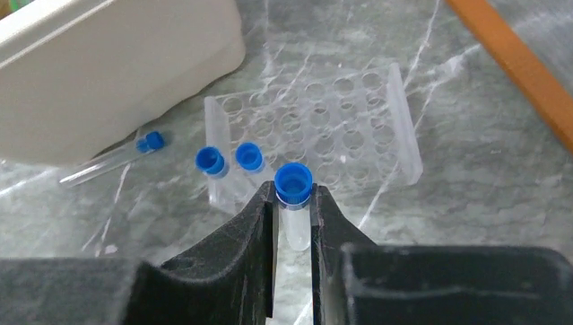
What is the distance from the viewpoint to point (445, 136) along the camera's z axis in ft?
0.869

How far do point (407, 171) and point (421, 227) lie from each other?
3.8 cm

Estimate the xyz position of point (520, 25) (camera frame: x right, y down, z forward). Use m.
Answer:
(0.175, -0.102, 0.274)

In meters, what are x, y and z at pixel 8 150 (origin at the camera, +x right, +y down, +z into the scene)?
(-0.170, -0.008, 0.248)

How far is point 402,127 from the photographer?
268 mm

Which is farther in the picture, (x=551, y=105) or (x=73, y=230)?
(x=73, y=230)

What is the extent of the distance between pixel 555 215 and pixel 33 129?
1.076ft

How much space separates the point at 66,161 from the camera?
30.1 cm

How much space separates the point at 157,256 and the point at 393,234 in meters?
0.163

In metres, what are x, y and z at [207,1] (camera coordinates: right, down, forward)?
(-0.044, -0.090, 0.217)

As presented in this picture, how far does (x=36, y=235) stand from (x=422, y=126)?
0.296 metres

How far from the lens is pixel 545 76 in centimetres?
24.4

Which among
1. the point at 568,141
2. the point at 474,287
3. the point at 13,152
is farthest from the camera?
the point at 13,152

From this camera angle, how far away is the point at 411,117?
0.273 metres

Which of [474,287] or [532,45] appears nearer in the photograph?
[474,287]

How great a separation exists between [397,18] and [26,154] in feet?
0.922

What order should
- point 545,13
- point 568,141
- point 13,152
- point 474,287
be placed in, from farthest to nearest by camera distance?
point 545,13 → point 13,152 → point 568,141 → point 474,287

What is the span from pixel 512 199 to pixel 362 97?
0.403 ft

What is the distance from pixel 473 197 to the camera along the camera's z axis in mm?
250

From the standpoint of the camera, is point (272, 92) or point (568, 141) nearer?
point (568, 141)

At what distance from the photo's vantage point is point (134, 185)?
299 mm

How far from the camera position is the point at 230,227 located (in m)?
0.104

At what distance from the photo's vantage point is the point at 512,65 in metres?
0.248
